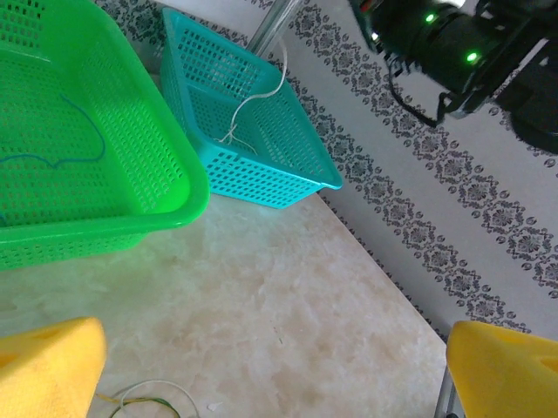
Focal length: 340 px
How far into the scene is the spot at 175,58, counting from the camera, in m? 0.457
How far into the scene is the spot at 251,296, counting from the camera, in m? 0.412
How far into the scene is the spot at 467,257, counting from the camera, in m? 0.633
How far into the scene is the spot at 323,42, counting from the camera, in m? 0.704
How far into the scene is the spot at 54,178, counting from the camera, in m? 0.348
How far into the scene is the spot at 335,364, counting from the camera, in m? 0.421
